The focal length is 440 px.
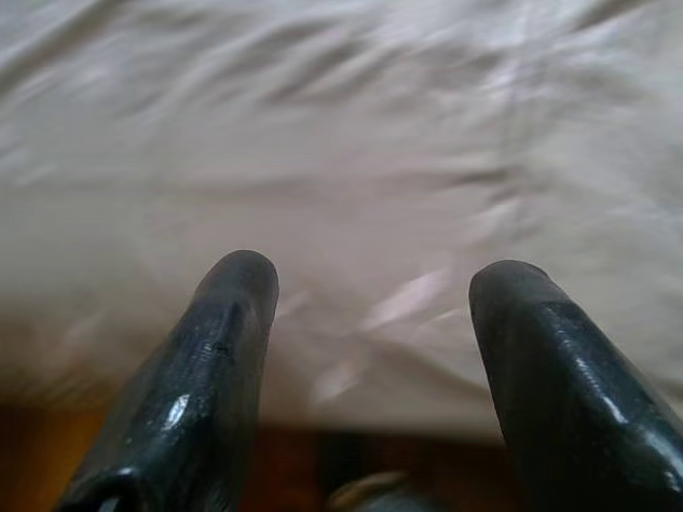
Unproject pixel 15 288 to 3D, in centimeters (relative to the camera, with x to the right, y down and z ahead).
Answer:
(-22.8, 2.3, 30.4)

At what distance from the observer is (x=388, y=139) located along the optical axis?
1.087 ft

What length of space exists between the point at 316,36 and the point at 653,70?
10.92 inches

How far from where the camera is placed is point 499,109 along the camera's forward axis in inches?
13.33

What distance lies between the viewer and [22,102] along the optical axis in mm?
340

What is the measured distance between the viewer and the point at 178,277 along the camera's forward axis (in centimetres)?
30.4

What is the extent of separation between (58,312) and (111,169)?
109 mm

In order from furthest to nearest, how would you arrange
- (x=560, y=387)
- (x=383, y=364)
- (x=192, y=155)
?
(x=192, y=155), (x=383, y=364), (x=560, y=387)

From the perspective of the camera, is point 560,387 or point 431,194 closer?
point 560,387

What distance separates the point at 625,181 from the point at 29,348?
0.45 m

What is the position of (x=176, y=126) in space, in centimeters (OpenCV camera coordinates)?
(-12.7, -10.0, 33.5)

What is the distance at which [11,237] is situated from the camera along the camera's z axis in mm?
312

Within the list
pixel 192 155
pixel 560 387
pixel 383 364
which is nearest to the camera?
pixel 560 387

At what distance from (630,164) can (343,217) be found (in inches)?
8.75

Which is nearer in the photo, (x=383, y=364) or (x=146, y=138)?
(x=383, y=364)

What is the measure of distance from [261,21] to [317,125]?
4.30 inches

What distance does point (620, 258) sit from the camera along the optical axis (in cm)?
30.5

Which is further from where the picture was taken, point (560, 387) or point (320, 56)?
point (320, 56)

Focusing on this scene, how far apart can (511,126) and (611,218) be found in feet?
0.33

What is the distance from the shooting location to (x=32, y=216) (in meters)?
0.32

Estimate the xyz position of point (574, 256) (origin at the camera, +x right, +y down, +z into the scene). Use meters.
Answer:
(0.166, 0.000, 0.307)

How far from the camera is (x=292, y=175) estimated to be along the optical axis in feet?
1.06

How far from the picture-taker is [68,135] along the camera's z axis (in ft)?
1.09
